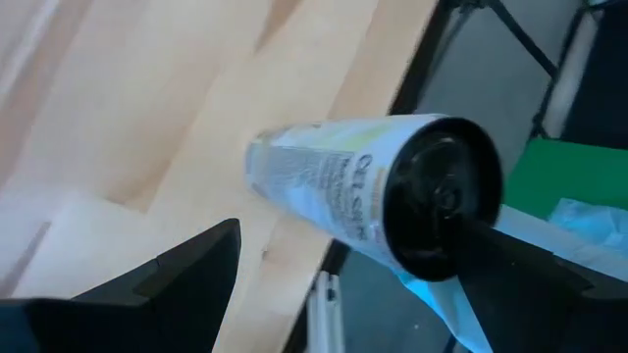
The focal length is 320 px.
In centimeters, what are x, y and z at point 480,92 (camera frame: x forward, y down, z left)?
(146.3, -40.3, -76.1)

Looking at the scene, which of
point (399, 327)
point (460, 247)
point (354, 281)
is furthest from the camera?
point (399, 327)

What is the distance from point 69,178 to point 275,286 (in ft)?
0.518

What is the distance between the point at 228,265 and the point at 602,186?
1834 mm

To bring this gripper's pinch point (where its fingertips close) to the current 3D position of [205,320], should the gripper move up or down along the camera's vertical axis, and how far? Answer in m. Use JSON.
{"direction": "down", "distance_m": 0.017}

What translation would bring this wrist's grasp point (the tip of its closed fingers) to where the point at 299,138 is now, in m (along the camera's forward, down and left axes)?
(0.051, -0.040, 0.018)

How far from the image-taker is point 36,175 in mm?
180

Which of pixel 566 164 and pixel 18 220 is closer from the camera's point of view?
pixel 18 220

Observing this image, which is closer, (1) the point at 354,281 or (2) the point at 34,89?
(2) the point at 34,89

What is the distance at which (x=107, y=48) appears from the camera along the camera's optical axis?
0.186 meters

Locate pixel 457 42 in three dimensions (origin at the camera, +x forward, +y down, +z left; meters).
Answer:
(1.313, -0.571, -0.590)

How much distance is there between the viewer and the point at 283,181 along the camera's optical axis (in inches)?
6.35

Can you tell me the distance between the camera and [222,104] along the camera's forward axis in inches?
8.55

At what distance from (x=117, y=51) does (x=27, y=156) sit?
3.07 inches

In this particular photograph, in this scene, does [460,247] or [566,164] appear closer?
[460,247]

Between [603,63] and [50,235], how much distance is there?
2.322m

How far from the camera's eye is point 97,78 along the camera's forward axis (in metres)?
0.186

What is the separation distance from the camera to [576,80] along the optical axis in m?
1.739

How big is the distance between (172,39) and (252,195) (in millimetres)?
115

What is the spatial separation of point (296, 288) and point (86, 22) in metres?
0.229

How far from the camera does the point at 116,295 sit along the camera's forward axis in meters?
0.059

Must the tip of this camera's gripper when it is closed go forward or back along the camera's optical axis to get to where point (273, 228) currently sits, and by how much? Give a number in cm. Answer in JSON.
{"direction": "forward", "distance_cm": 13.7}

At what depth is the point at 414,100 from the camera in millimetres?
285

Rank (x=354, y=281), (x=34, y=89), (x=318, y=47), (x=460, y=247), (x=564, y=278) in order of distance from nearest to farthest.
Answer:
(x=564, y=278) < (x=460, y=247) < (x=34, y=89) < (x=318, y=47) < (x=354, y=281)

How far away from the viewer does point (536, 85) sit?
5.378 ft

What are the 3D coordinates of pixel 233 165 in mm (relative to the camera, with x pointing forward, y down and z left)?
(226, -10, 59)

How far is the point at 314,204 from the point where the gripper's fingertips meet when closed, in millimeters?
25
